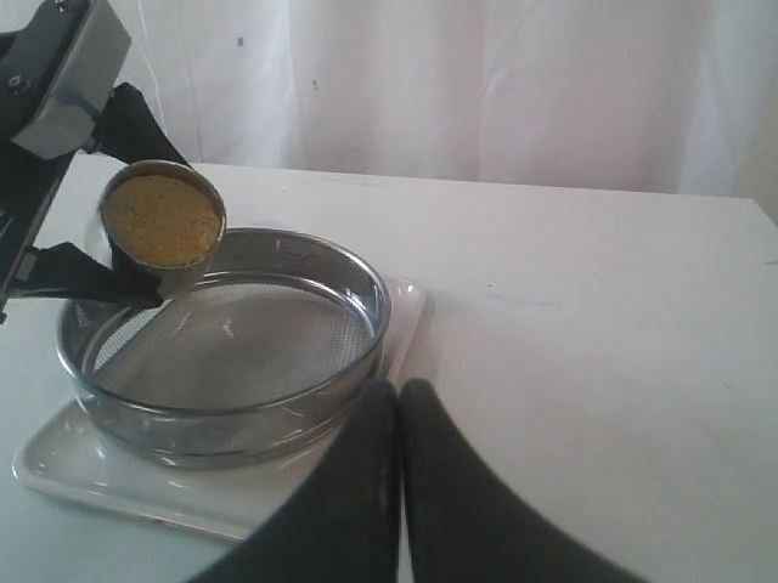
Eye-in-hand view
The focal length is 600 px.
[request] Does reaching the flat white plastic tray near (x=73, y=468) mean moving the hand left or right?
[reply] Left, I think.
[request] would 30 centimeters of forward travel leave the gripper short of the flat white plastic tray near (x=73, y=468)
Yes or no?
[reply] No
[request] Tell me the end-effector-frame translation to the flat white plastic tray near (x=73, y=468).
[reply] Move 17.2 centimeters left, 14.6 centimeters down and 17.5 centimeters forward.
